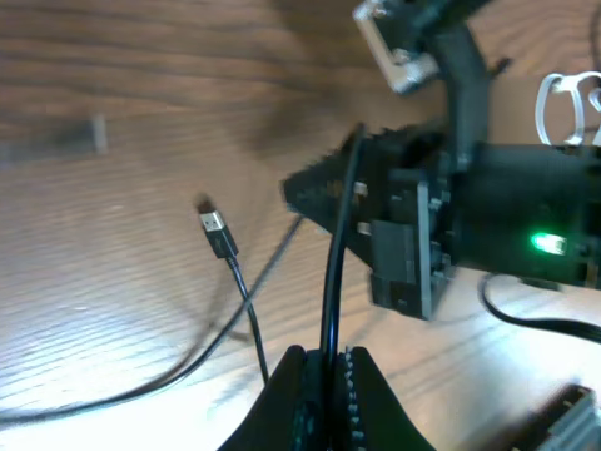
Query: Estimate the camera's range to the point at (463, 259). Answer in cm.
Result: 16.7 cm.
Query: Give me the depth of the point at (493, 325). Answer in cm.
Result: 41.1 cm.
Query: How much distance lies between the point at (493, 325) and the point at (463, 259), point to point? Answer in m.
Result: 0.292 m.
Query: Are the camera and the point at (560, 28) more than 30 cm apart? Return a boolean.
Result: True
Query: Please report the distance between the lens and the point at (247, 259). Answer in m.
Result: 0.287 m.
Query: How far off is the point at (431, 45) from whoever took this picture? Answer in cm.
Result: 14.5 cm.
